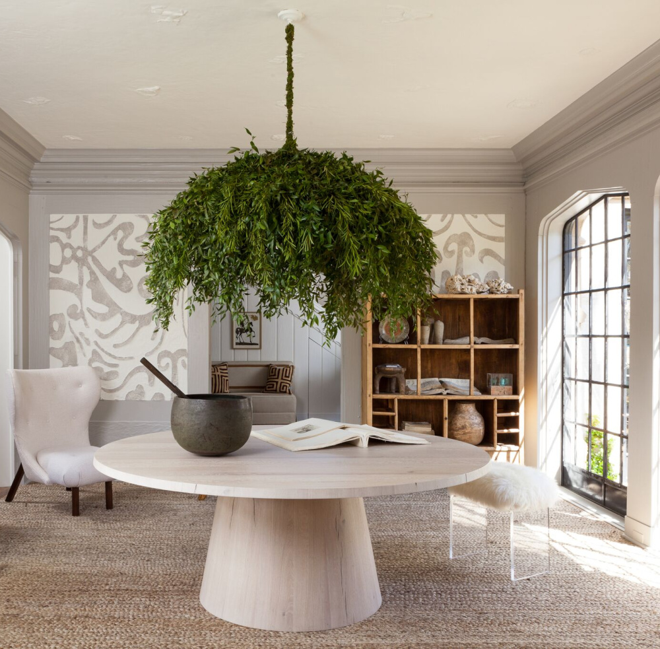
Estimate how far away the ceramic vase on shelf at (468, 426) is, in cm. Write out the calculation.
Endpoints: (466, 402), (466, 442)
Physical span ≈ 29.9 cm
Apparent span = 442 - 402 = 40 px
Focal length ≈ 640 px
Depth = focal length · physical span / apparent span = 640 · 29.9 / 40 = 478.4 cm
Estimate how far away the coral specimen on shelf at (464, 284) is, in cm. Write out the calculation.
Endpoints: (445, 285), (487, 285)
Physical span ≈ 31.2 cm
Apparent span = 487 - 445 = 42 px
Depth = focal length · physical span / apparent span = 640 · 31.2 / 42 = 475.4 cm
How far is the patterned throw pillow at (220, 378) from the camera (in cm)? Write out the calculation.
Endpoints: (219, 363), (220, 393)
Physical span ≈ 35.5 cm
Apparent span = √((220 - 219)² + (393 - 363)²) = 30 px
Depth = focal length · physical span / apparent span = 640 · 35.5 / 30 = 757.3 cm
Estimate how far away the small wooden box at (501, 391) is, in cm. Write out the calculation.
Endpoints: (487, 390), (512, 390)
Physical span ≈ 18.5 cm
Apparent span = 512 - 487 = 25 px
Depth = focal length · physical span / apparent span = 640 · 18.5 / 25 = 473.6 cm
